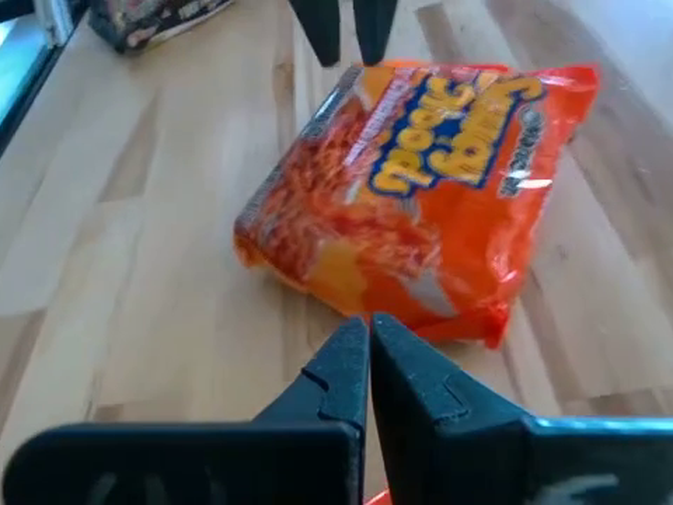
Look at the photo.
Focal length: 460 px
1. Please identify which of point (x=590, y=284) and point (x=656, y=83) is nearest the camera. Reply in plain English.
Point (x=590, y=284) is closer to the camera.
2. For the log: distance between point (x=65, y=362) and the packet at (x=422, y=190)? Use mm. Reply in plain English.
The distance is about 177 mm.
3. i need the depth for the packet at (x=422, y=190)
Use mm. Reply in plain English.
Approximately 174 mm.
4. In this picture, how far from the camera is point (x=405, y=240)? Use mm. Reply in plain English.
Depth: 163 mm.
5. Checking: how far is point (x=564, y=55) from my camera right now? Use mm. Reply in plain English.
I'd estimate 255 mm.
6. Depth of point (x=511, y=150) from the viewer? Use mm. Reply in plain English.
Roughly 179 mm.
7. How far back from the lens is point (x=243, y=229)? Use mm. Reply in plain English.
That's 185 mm.
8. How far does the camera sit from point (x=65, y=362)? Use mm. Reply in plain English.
204 mm, roughly.
